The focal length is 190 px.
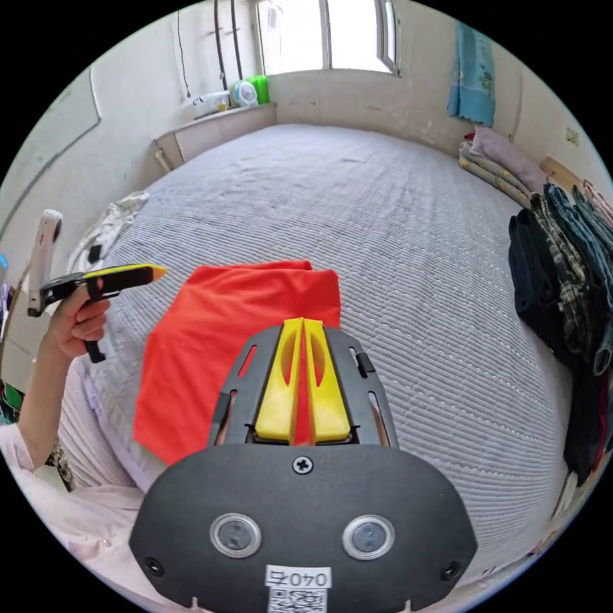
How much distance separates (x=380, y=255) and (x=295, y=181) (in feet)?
1.20

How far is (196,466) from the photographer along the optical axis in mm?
36

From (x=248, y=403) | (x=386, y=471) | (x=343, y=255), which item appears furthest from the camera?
(x=343, y=255)

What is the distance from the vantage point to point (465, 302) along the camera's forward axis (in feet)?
0.82

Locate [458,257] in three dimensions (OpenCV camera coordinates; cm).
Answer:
(31.3, -10.6, 30.7)

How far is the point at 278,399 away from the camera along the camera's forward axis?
0.07m

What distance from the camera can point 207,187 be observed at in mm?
520

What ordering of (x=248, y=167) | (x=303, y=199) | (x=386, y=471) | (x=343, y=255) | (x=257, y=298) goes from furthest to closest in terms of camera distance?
(x=248, y=167)
(x=303, y=199)
(x=343, y=255)
(x=257, y=298)
(x=386, y=471)

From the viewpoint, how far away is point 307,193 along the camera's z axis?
433 mm

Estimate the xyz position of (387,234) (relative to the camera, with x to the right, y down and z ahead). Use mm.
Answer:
(159, -142, 337)

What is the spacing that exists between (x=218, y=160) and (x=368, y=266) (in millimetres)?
992

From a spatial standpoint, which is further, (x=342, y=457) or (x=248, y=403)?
(x=248, y=403)

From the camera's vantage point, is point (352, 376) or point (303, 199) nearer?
point (352, 376)

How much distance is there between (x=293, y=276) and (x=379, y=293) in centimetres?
12.6

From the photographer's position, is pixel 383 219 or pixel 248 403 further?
pixel 383 219

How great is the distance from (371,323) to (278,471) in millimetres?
219

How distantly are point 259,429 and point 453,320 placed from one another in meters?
0.30

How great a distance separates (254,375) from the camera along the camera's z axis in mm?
76

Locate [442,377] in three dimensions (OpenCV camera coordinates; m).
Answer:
(0.172, 0.087, 0.191)

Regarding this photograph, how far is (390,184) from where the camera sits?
1.566 feet

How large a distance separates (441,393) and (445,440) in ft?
0.19

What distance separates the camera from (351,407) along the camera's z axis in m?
0.06

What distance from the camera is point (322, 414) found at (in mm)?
63
